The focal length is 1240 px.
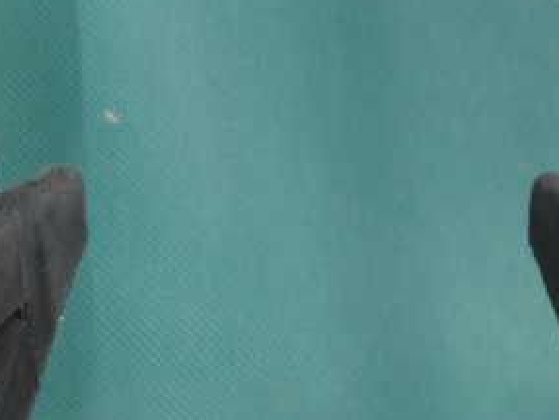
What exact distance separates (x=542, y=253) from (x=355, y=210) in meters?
0.096

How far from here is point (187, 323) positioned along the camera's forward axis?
25.5cm

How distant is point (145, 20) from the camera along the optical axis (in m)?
0.252

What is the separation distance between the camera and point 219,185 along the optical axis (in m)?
0.254

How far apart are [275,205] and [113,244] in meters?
0.034

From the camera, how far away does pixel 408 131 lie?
25.4 centimetres

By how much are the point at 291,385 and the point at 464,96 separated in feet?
0.227

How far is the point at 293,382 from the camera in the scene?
25.5 centimetres

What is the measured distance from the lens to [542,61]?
255mm

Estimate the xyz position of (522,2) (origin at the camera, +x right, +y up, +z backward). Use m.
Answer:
(0.050, 0.043, -0.254)

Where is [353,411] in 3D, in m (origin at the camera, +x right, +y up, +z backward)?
(0.015, -0.041, -0.256)

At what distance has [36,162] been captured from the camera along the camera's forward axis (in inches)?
9.95

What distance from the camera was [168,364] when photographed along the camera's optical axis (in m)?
0.255

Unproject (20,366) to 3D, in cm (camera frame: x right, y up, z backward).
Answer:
(-2.9, -1.8, -14.0)

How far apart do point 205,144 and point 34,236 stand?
0.352 feet

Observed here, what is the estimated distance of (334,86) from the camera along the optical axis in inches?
9.99

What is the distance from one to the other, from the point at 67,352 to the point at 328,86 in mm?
76

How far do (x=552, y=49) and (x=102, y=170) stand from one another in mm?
96
